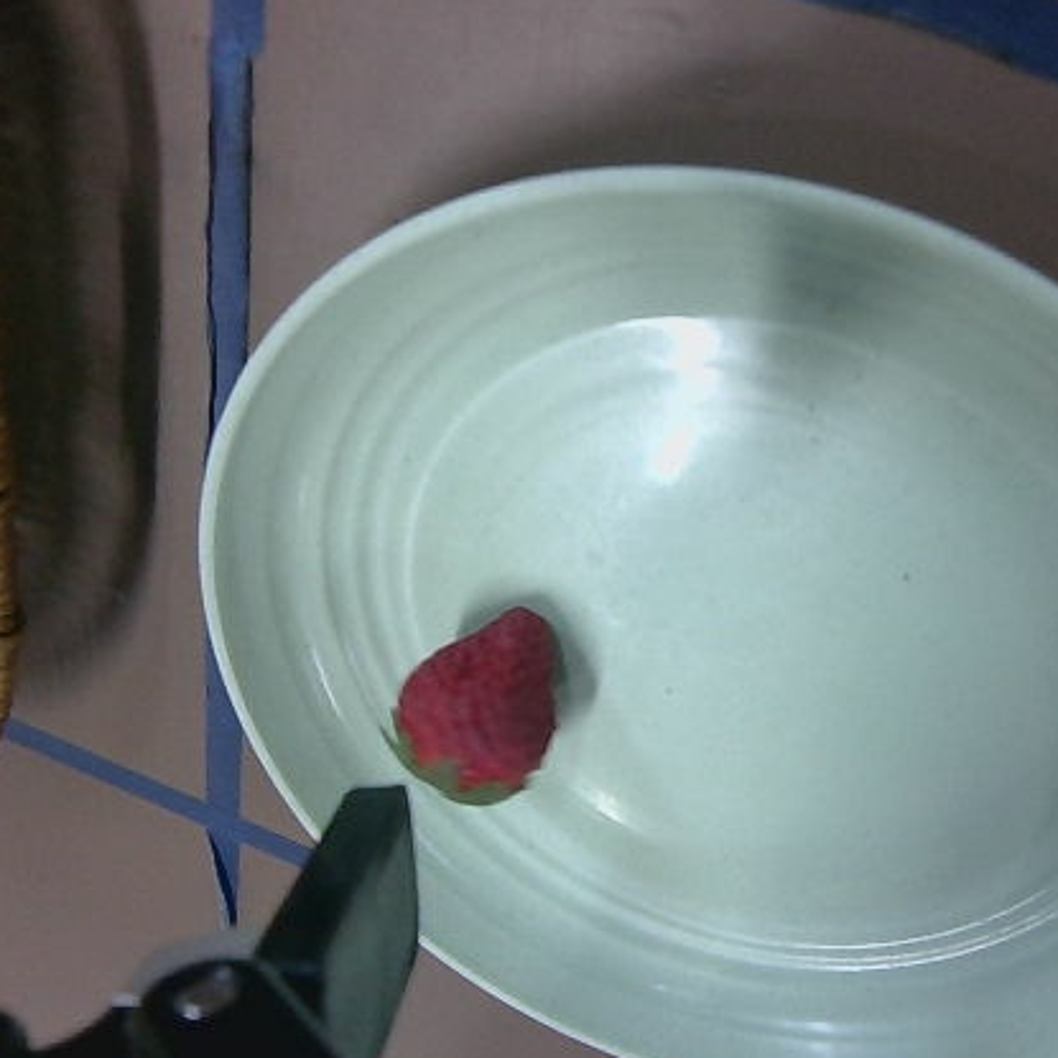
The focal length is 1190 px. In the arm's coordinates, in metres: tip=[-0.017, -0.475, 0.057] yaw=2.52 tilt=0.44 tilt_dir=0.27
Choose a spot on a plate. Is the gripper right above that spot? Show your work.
Plate: pixel (903, 572)
Going straight down, the gripper lands at: (847, 576)
Gap right in the image ~ 0.009 m
Gap up in the image ~ 0.003 m
Image right, in the arm's axes = (cos(yaw), sin(yaw)) = (cos(2.52), sin(2.52)) = (-0.813, 0.582)
Image up, in the arm's axes = (-sin(yaw), cos(yaw)) = (-0.582, -0.813)
Move = gap right * image right + gap up * image up = 0.009 * (-0.813, 0.582) + 0.003 * (-0.582, -0.813) = (-0.009, 0.003) m
Goal = tip + move = (-0.017, -0.475) + (-0.009, 0.003) = (-0.026, -0.472) m
Distance to move = sqrt((-0.009)**2 + 0.003**2) = 0.009 m
Lined up (within 0.02 m)? 0.009 < 0.02, so yes
